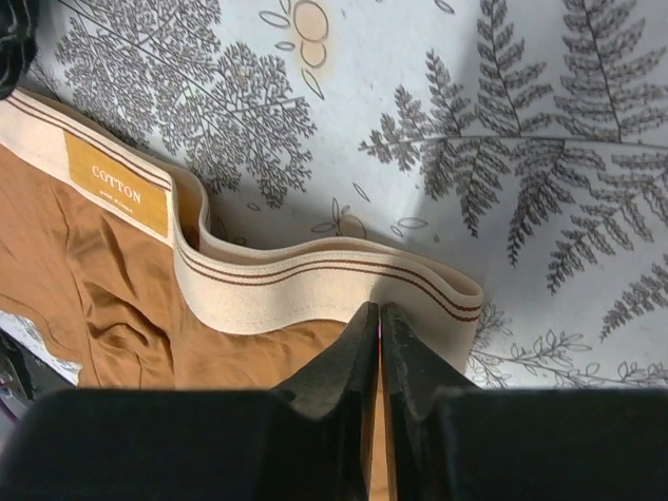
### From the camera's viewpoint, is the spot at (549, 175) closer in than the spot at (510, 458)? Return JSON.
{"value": false}

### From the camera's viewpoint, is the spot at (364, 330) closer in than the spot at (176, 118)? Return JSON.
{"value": true}

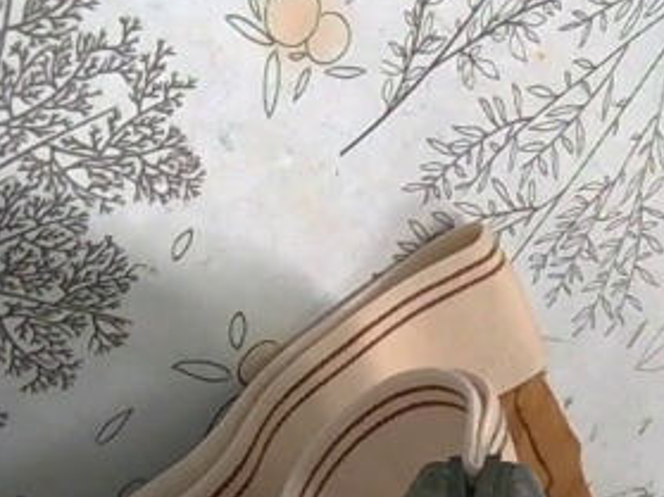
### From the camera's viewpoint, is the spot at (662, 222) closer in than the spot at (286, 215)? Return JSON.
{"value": false}

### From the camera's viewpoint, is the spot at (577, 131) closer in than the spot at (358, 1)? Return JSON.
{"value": false}

